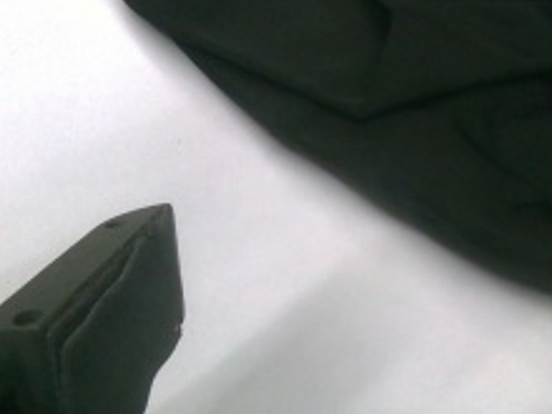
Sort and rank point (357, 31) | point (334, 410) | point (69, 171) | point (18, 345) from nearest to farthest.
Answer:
point (18, 345)
point (334, 410)
point (69, 171)
point (357, 31)

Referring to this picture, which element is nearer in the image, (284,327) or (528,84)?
(284,327)

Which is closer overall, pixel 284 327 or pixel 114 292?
pixel 114 292

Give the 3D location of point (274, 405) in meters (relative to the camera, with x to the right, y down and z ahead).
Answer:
(0.000, 0.048, 0.135)

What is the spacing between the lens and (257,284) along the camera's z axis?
0.499ft

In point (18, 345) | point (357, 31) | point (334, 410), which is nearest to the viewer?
point (18, 345)

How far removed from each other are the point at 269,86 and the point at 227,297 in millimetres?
76

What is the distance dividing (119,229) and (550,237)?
0.13 m

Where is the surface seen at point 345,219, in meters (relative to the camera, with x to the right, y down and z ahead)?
(0.021, 0.004, 0.163)

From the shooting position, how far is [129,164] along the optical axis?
0.17 m

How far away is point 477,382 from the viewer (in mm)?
138

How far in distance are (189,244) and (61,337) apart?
0.09 meters

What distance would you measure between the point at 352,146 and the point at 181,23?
0.08m

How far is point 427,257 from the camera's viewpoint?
0.516 feet

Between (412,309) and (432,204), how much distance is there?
34 mm

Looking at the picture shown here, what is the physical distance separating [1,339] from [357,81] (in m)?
0.15

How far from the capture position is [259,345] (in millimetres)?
143

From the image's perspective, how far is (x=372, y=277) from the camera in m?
0.15

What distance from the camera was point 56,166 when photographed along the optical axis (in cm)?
17.1

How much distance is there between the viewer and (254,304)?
149 mm

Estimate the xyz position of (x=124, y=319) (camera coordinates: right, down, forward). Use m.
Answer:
(-0.021, 0.016, 0.081)

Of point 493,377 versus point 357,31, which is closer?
point 493,377

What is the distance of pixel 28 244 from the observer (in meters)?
0.16
